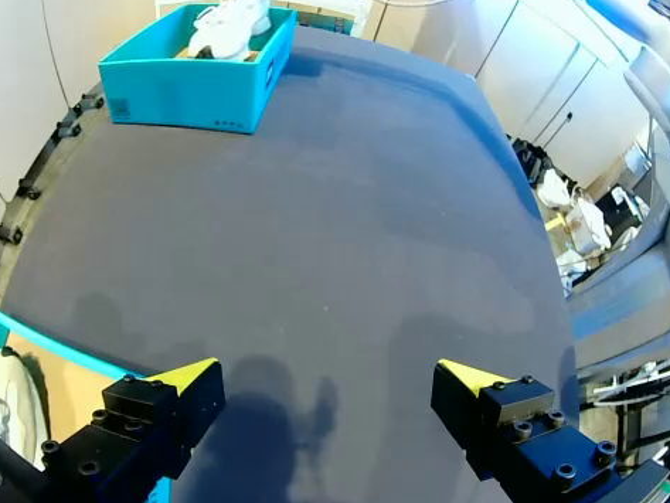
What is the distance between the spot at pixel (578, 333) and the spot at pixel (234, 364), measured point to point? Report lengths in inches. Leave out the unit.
35.3
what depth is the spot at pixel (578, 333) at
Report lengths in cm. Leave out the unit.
63.6
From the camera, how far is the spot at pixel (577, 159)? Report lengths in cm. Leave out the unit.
202.7
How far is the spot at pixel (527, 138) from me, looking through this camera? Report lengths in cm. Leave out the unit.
209.7
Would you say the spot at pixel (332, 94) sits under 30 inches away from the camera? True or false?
True.
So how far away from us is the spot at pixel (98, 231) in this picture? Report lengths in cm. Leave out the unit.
32.6
